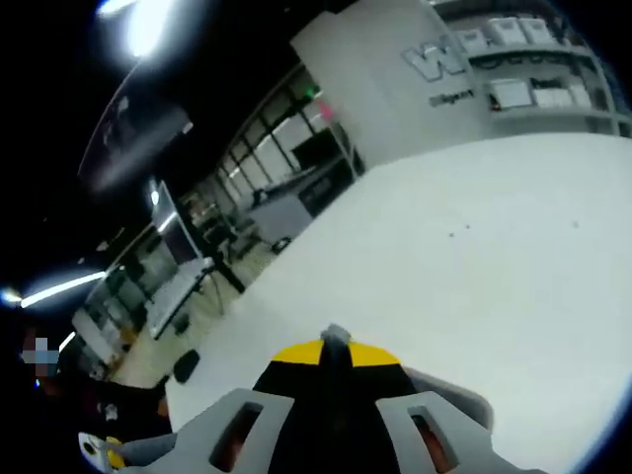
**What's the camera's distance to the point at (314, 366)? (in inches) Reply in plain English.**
The range from the camera to the point at (314, 366) is 3.0 inches.

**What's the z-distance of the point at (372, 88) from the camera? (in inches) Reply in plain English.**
The point at (372, 88) appears at a camera distance of 71.0 inches.

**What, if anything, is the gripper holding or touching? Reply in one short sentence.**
It seems to be at a grey object near the white surface, but I can't tell what it is or whether it's being held.

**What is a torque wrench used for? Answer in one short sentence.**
It is used to tighten a bolt or nut to a set torque.

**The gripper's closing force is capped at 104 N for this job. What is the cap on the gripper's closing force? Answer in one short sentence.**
The closing force is capped at 104 N.

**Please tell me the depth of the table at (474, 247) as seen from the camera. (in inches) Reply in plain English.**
The picture puts the table at (474, 247) at a depth of 10.0 inches.

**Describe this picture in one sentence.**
A tilted wrist-camera view shows a gripper with yellow and black parts over a white tabletop, with shelves, screens and bright lights in a room behind it.

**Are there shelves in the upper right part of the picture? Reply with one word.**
Yes

